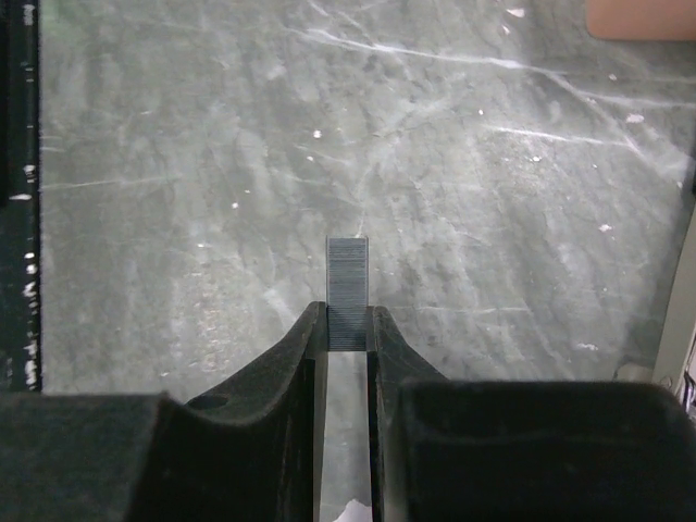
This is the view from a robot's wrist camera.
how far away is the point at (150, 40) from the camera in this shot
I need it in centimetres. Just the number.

21.0

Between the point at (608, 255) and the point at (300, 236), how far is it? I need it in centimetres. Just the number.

12.0

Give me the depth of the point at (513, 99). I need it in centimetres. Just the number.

19.2

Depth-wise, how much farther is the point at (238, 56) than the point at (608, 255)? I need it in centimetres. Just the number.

2.8

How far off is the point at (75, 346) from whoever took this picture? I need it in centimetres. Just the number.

18.7

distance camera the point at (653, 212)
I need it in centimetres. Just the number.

17.9

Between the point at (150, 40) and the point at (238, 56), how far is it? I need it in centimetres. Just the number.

4.1

